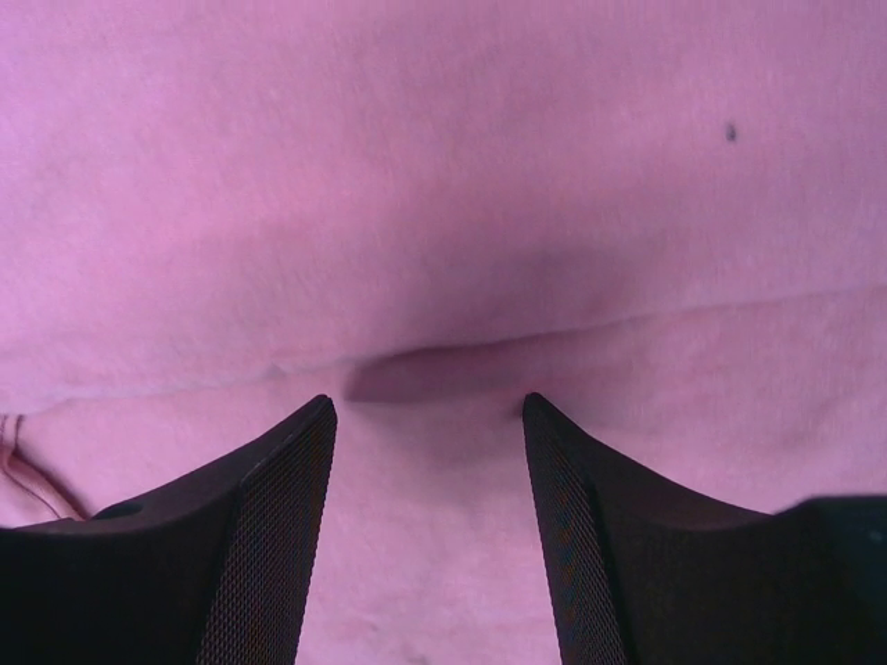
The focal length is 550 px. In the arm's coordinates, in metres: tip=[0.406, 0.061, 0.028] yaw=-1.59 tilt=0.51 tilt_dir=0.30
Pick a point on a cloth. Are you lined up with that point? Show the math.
Cloth: at (458, 367)
Where the gripper would land: (431, 396)
Error right in the image ≈ 0.008 m
Error up in the image ≈ 0.009 m
Image right, in the arm's axes = (cos(yaw), sin(yaw)) = (cos(-1.59), sin(-1.59)) = (-0.019, -1.000)
Image up, in the arm's axes = (-sin(yaw), cos(yaw)) = (1.000, -0.019)
Move = error right × image right + error up × image up = 0.008 × (-0.019, -1.000) + 0.009 × (1.000, -0.019) = (0.009, -0.008) m
Target = tip + move = (0.406, 0.061) + (0.009, -0.008) = (0.415, 0.053) m
Length of the move = √(0.009² + (-0.008)²) = 0.012 m
Lined up (within 0.02 m)? 0.012 < 0.02, so yes
